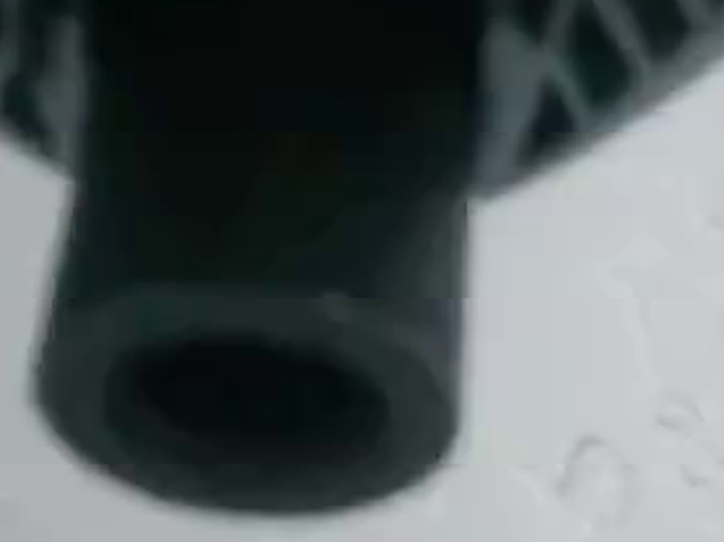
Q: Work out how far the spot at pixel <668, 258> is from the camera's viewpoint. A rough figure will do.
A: Roughly 22cm from the viewpoint.
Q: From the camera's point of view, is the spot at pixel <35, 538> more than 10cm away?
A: Yes
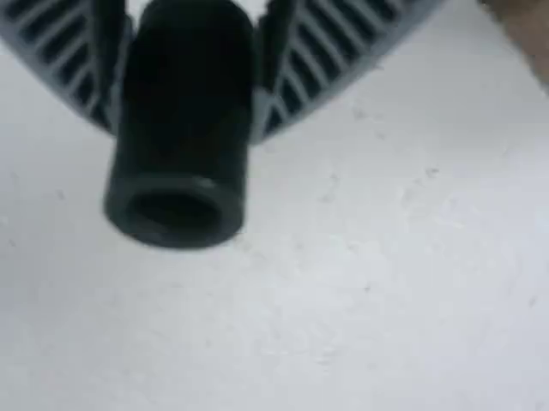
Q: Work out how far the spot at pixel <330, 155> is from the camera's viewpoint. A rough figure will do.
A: Roughly 28cm from the viewpoint.
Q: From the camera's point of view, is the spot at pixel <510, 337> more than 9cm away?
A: Yes
